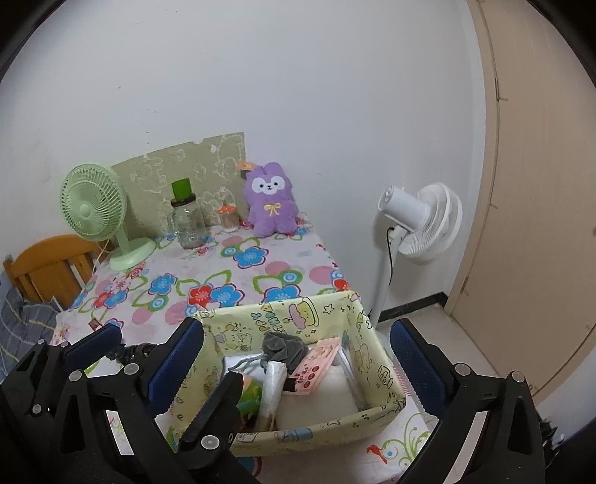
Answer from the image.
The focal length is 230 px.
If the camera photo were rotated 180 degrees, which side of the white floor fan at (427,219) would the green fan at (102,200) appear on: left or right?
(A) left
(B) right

B

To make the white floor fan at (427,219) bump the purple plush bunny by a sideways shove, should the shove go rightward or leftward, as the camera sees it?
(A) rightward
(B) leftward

B

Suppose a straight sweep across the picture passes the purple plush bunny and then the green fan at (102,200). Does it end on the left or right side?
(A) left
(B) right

A

